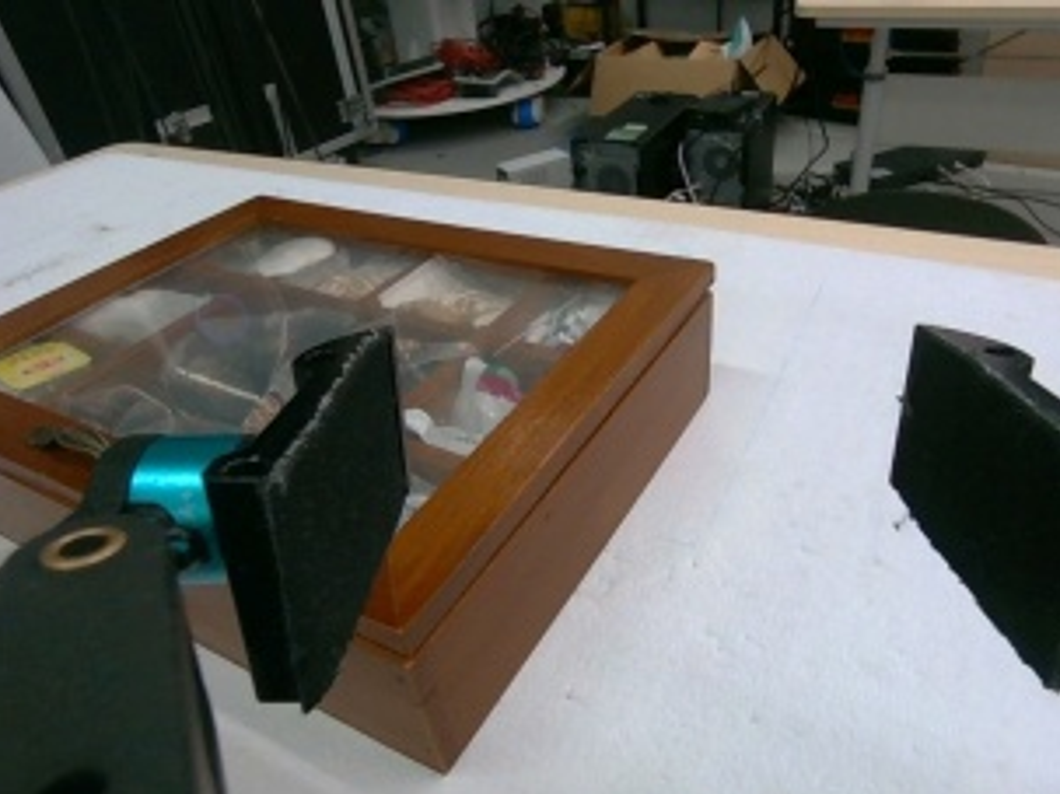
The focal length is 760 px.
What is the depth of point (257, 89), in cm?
210.1
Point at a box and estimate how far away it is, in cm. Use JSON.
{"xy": [655, 61], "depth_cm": 251.6}
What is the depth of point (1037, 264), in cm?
44.8
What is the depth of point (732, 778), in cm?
19.8
